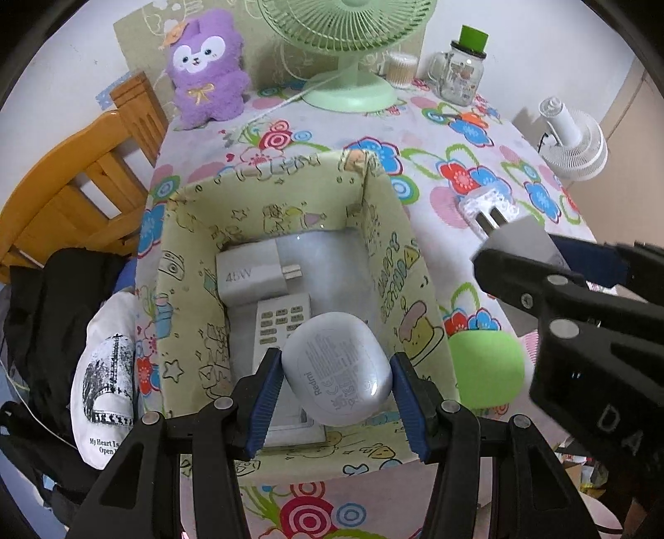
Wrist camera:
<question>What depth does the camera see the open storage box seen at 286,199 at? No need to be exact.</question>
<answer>8 inches</answer>
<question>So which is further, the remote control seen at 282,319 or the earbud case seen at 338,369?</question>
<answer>the remote control</answer>
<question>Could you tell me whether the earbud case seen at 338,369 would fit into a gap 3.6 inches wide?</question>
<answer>yes</answer>
